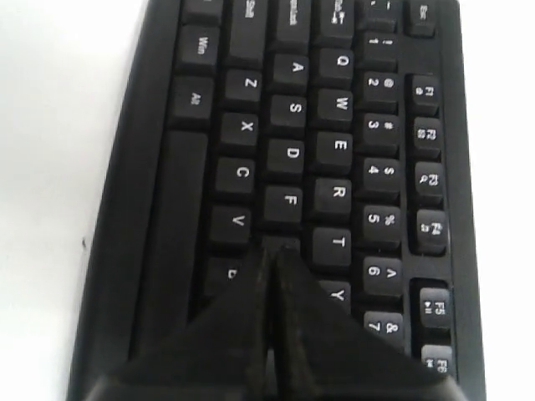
the keyboard at pixel (299, 124) lateral offset from jaws: right by 0.012 metres
the keyboard at pixel (299, 124) distance from lens: 0.166 metres
Up/down to aim the fingers at the keyboard at pixel (299, 124) (camera frame): up
